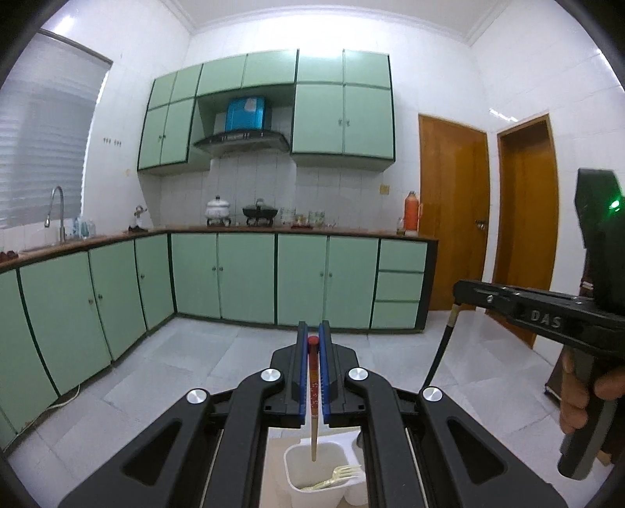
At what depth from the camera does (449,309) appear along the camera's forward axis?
89.04 inches

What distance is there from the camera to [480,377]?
3.701ft

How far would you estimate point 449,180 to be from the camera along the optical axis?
1978 mm

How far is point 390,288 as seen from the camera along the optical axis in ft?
5.597

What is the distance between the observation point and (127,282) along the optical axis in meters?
1.228

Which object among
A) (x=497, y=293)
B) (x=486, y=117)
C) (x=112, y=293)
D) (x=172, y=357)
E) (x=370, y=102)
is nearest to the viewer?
(x=497, y=293)

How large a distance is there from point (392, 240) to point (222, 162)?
5.728 feet

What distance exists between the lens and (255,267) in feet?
5.716

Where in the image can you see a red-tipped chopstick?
(313, 395)

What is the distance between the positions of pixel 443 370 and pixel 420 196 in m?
1.549

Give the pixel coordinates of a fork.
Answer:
[338,479]

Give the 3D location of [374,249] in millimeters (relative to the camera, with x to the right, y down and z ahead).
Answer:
(442, -119, 1653)

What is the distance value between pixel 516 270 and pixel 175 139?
3.536 metres

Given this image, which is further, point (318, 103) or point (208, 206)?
point (208, 206)

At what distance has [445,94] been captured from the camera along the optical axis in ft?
5.772

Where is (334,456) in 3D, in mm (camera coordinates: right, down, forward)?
(27, 229, 220)

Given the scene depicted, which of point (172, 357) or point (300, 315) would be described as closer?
point (172, 357)

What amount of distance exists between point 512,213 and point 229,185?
2968 mm

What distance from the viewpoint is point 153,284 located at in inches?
60.85
